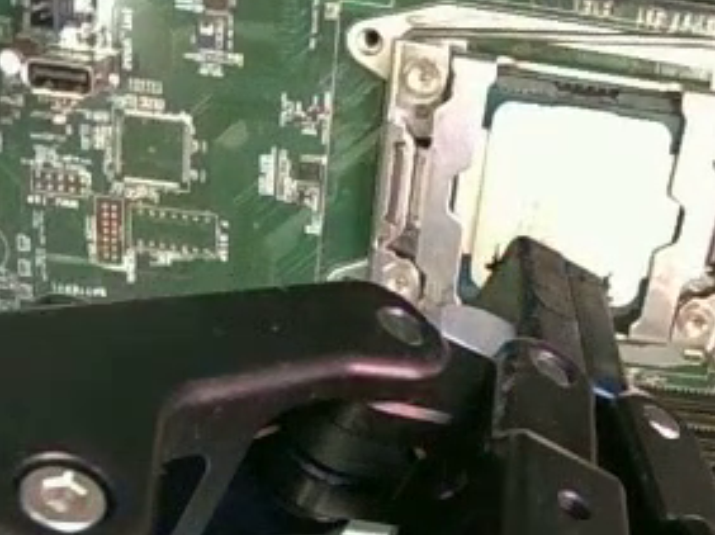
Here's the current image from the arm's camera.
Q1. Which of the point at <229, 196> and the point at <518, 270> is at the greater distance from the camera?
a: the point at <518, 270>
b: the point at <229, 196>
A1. b

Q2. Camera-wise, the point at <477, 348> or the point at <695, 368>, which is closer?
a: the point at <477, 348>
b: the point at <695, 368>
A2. a

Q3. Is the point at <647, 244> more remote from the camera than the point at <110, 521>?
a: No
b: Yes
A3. b

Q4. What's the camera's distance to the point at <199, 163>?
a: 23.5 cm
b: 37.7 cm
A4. a

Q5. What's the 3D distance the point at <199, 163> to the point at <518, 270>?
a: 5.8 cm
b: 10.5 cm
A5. b

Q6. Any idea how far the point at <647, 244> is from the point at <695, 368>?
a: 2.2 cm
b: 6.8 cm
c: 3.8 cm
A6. c

